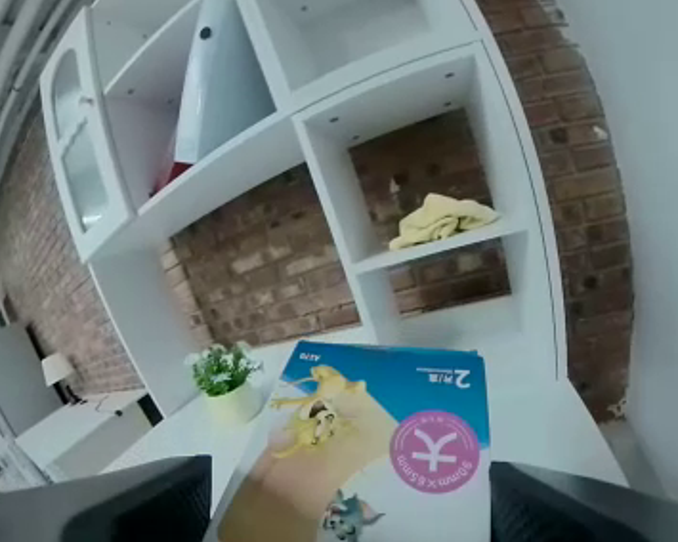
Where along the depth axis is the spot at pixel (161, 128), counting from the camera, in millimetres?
687 mm
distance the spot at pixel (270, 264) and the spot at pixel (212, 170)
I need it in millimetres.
375 mm
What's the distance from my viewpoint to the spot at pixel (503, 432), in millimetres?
313 mm
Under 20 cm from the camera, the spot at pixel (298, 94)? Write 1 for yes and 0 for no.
0
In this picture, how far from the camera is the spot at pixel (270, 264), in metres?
0.857 m
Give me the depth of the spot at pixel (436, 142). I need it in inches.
25.4 in
